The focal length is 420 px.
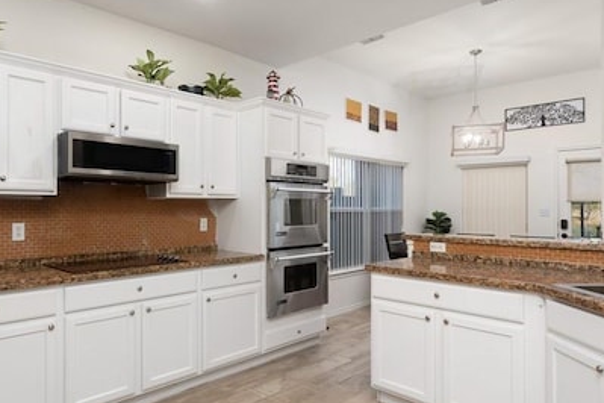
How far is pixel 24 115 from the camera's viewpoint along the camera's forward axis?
242 centimetres

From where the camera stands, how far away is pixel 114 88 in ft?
9.27

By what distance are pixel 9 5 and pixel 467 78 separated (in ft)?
17.5

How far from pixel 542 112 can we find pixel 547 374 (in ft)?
16.0

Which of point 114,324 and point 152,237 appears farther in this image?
point 152,237

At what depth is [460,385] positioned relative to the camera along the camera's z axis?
2426 millimetres

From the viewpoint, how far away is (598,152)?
18.3 ft

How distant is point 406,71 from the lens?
5655 mm

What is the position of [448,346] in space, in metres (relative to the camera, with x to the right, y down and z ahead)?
(0.82, 0.83, 2.46)

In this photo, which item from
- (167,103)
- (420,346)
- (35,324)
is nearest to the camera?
(35,324)

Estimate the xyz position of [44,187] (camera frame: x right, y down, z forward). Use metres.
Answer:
(-1.63, -0.09, 2.50)

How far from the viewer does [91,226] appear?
9.84 feet

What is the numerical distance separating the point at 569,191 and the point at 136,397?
5.82 m

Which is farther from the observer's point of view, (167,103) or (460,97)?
(460,97)

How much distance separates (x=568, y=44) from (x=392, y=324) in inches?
155

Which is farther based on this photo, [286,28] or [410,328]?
[286,28]

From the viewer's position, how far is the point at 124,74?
10.6ft

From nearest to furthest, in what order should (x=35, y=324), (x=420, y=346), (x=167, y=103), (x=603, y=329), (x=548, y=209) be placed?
(x=603, y=329)
(x=35, y=324)
(x=420, y=346)
(x=167, y=103)
(x=548, y=209)

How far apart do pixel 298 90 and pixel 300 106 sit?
957 millimetres

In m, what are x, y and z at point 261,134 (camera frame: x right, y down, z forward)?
(-0.37, -0.58, 3.55)

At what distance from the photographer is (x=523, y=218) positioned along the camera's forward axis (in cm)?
617

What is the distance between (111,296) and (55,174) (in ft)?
2.82

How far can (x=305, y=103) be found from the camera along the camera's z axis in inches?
193
